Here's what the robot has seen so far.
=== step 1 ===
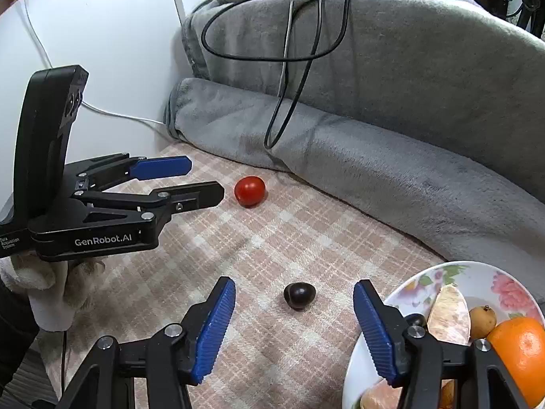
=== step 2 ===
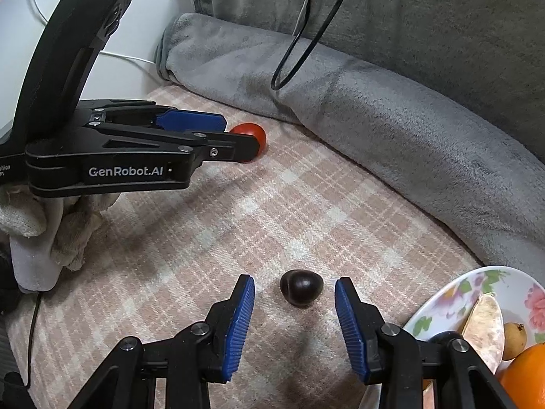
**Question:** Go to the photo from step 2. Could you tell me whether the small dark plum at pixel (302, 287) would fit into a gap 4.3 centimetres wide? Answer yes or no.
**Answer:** Yes.

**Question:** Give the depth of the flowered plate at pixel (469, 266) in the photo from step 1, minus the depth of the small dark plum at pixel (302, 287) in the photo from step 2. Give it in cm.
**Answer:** 2.3

